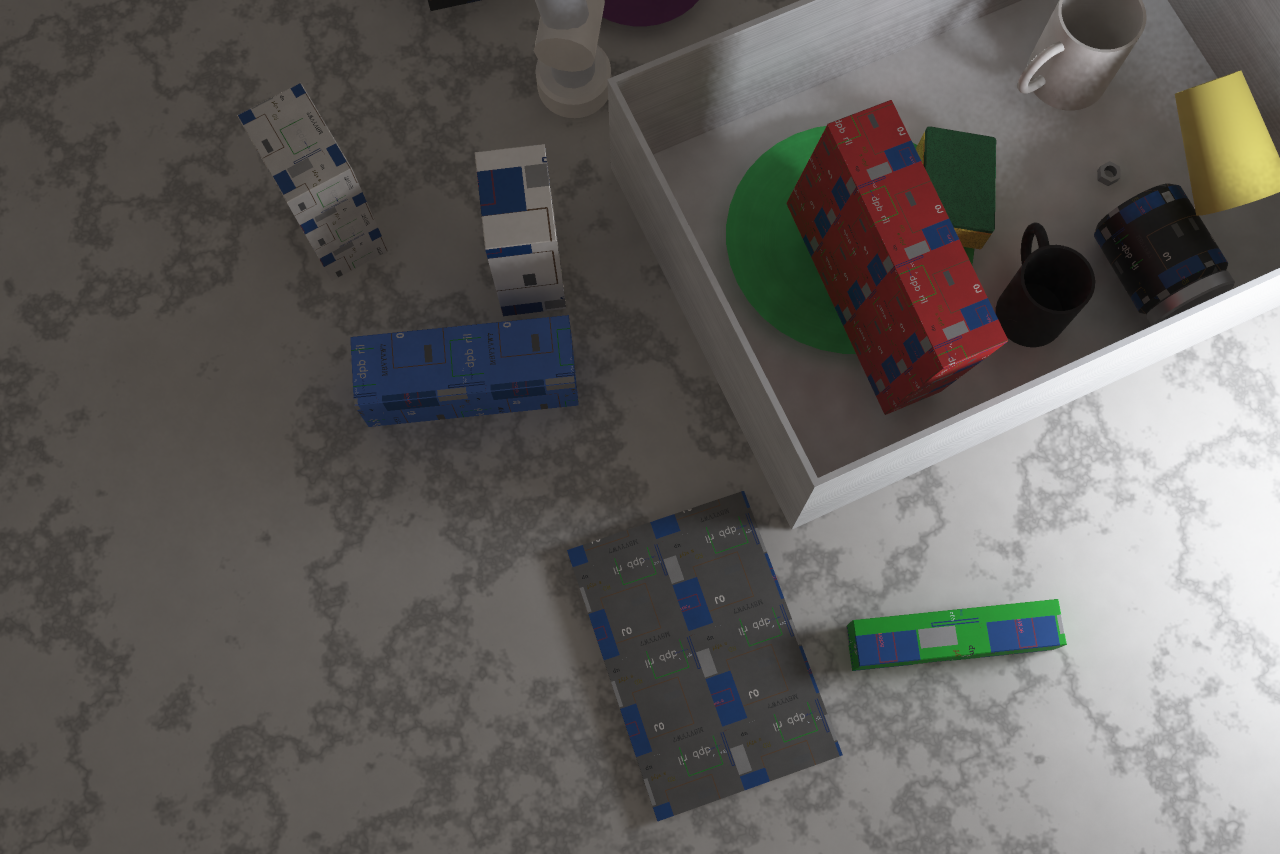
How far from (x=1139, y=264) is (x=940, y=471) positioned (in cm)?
26.0

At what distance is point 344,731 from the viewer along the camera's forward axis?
47.54 inches

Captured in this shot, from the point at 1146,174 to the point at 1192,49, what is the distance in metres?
0.15

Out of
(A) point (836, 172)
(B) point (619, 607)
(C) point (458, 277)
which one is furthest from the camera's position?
(C) point (458, 277)

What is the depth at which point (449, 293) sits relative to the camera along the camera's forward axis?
1.32 m

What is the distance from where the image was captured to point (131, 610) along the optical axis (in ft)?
4.05

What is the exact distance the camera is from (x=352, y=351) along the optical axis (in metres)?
1.23

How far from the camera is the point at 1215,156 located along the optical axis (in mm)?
1207

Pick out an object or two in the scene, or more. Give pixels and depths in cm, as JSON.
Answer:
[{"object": "cup", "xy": [1226, 145], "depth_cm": 120.1}, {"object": "box", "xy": [464, 371], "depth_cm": 122.3}]

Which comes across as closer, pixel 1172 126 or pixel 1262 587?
pixel 1262 587

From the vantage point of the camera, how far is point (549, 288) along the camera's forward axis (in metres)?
1.26

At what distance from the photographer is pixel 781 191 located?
52.63 inches

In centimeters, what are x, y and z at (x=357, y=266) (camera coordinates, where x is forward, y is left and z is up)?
(132.4, 27.2, 15.5)

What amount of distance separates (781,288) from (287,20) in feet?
1.89

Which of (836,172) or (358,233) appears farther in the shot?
(358,233)

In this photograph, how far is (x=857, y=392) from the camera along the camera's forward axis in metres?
1.29

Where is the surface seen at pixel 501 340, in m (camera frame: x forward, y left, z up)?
(1.231, 0.124, 0.078)

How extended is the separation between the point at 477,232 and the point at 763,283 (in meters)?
0.28
